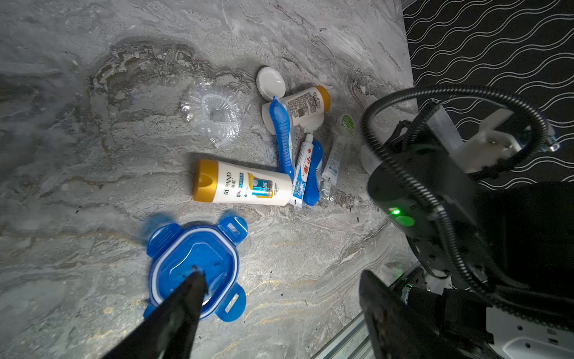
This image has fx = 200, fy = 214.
Depth to the spot at pixel (278,81), please.
(A) 11.4 inches
(B) 7.2 inches
A
How far into the scene is the spot at pixel (471,312), counting from the camera?
(A) 6.1 inches
(B) 8.7 inches
(C) 17.8 inches
(D) 12.4 inches
D
At what distance from the camera does the spot at pixel (286,80) appear?
(A) 12.3 inches
(B) 20.0 inches
A
Find out if the spot at pixel (325,68) is farther than 20 inches from the camera
(A) No
(B) Yes
A
What is the direct line distance between the spot at pixel (232,174) and the spot at pixel (286,80)?
(A) 4.5 inches
(B) 6.9 inches
(C) 10.4 inches
(D) 3.0 inches
B
Depth reading at the spot at pixel (175,181)?
(A) 8.2 inches
(B) 13.8 inches
(C) 4.8 inches
A
The spot at pixel (232,174) vs the spot at pixel (270,118): is the first one nearer the camera?
(A) Yes
(B) No
A
distance the spot at pixel (278,81) and the spot at pixel (471,312)
(A) 17.7 inches
(B) 36.1 inches
A
